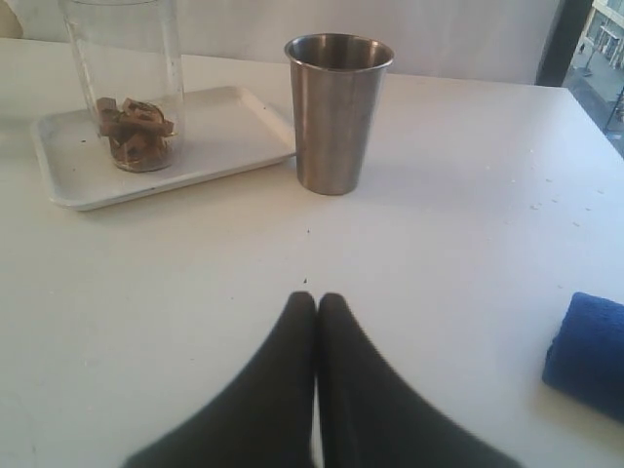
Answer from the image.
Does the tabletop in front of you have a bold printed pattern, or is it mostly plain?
It is mostly plain, with just a few small dark specks on it.

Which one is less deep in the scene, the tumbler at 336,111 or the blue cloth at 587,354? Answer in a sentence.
That's the blue cloth.

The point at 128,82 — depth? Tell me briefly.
Maybe 39.9 cm.

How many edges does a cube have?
A cube has twelve edges.

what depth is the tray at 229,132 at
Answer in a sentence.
Its depth is about 55.2 cm.

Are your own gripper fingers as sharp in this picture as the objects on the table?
No, my gripper fingers look blurry, while the objects on the table are clearer.

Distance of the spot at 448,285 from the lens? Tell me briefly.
Approximately 36.4 cm.

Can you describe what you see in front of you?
I see a pale table with a shiny metal cup standing near the back and a white tray to its left. A clear container with some brown pieces in the bottom is at the tray, and a folded or rolled blue cloth lies at the right edge. My dark gripper fingers reach in from the bottom of the view.

